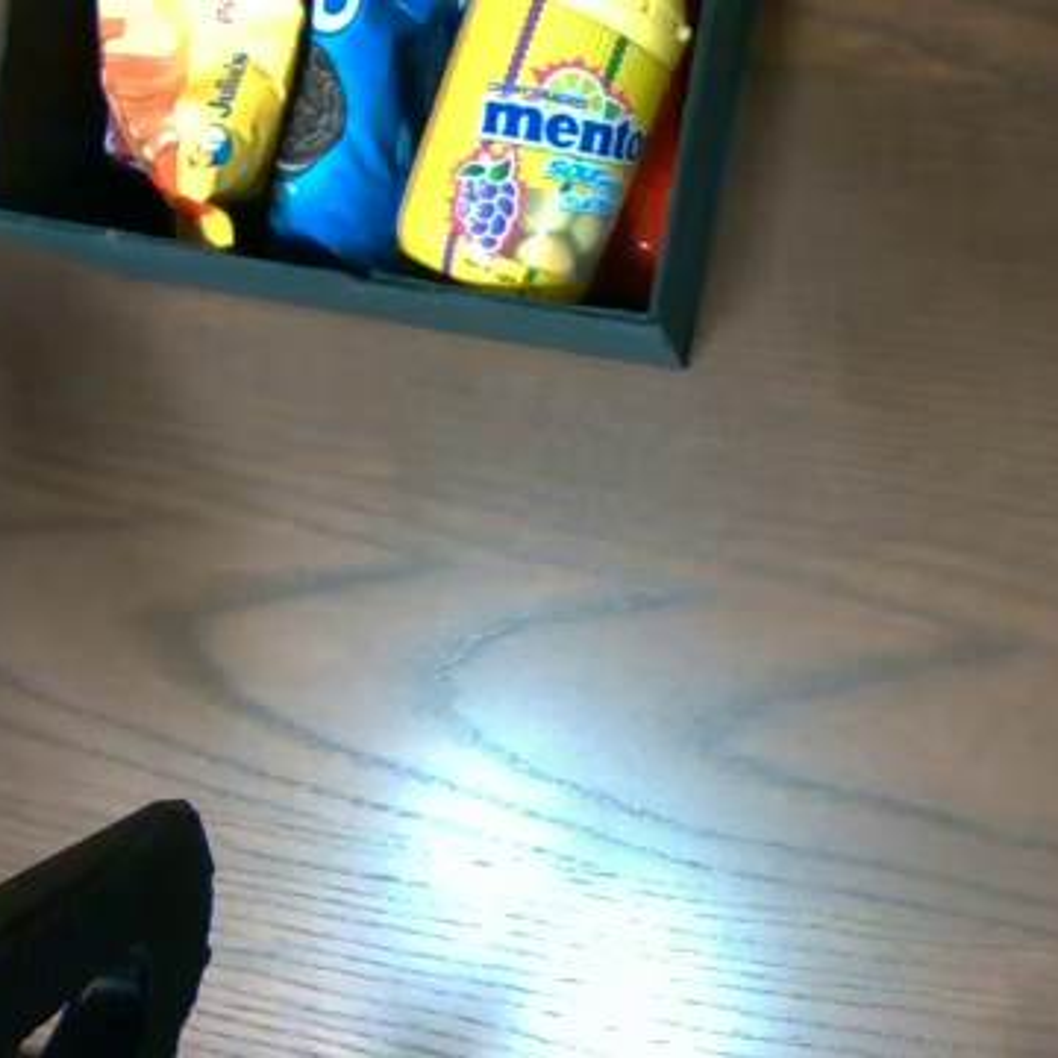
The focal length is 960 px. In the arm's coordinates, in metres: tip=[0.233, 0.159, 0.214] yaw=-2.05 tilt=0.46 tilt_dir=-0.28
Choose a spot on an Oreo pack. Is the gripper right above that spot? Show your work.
Oreo pack: pixel (380, 45)
Where the gripper would land: (731, 644)
Error right in the picture ≈ -0.095 m
Error up in the picture ≈ 0.170 m
Picture right, in the arm's axes = (cos(yaw), sin(yaw)) = (cos(-2.05), sin(-2.05)) = (-0.461, -0.887)
Picture up, in the arm's axes = (-sin(yaw), cos(yaw)) = (0.887, -0.461)
Move = error right × picture right + error up × picture up = -0.095 × (-0.461, -0.887) + 0.170 × (0.887, -0.461) = (0.195, 0.006) m
New position = tip + move = (0.233, 0.159) + (0.195, 0.006) = (0.428, 0.165) m
Length of the move = √(0.195² + 0.006²) = 0.195 m
Lined up (within 0.02 m)? 0.195 ≥ 0.02, so no
